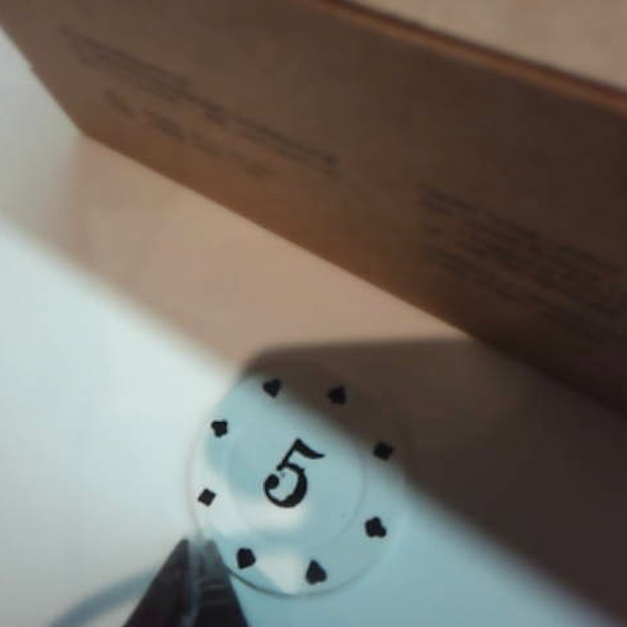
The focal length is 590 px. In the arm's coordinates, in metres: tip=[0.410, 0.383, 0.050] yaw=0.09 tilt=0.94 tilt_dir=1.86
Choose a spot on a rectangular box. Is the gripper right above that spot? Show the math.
Rectangular box: pixel (416, 197)
Going straight down, the gripper lands at: (219, 542)
Gap right in the picture ≈ 0.038 m
Gap up in the picture ≈ 0.041 m
Picture right, in the arm's axes = (cos(yaw), sin(yaw)) = (cos(0.09), sin(0.09)) = (0.996, 0.090)
Picture up, in the arm's axes = (-sin(yaw), cos(yaw)) = (-0.090, 0.996)
Move = gap right × picture right + gap up × picture up = 0.038 × (0.996, 0.090) + 0.041 × (-0.090, 0.996) = (0.034, 0.044) m
New position = tip + move = (0.410, 0.383) + (0.034, 0.044) = (0.444, 0.427) m
Distance to move = √(0.034² + 0.044²) = 0.056 m
Lined up (within 0.02 m)? 0.056 ≥ 0.02, so no
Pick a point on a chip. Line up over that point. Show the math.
Chip: pixel (291, 478)
Going straight down, the gripper lands at: (219, 542)
Gap right in the picture ≈ 0.013 m
Gap up in the picture ≈ 0.011 m
Picture right, in the arm's axes = (cos(yaw), sin(yaw)) = (cos(0.09), sin(0.09)) = (0.996, 0.090)
Picture up, in the arm's axes = (-sin(yaw), cos(yaw)) = (-0.090, 0.996)
Move = gap right × picture right + gap up × picture up = 0.013 × (0.996, 0.090) + 0.011 × (-0.090, 0.996) = (0.012, 0.012) m
New position = tip + move = (0.410, 0.383) + (0.012, 0.012) = (0.422, 0.395) m
Distance to move = √(0.012² + 0.012²) = 0.017 m
Already lined up (within 0.02 m)? 0.017 < 0.02, so yes
